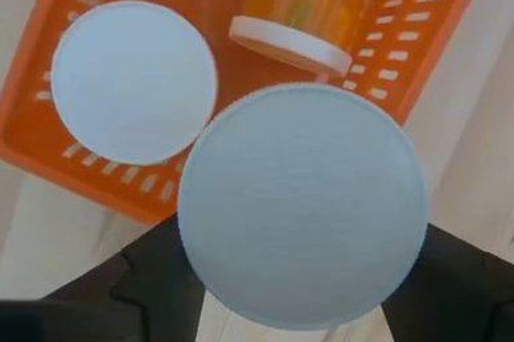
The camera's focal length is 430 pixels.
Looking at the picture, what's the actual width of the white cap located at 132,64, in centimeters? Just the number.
4.5
